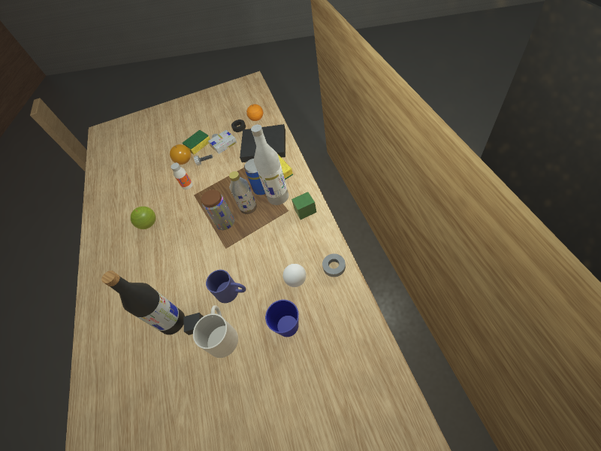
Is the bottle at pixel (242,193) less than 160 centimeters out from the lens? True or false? true
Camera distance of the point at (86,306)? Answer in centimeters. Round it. 104
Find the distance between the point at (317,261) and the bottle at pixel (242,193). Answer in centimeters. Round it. 32
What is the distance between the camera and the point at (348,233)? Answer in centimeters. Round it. 185
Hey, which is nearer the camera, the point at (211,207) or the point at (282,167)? point at (211,207)
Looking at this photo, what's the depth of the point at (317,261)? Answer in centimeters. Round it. 101
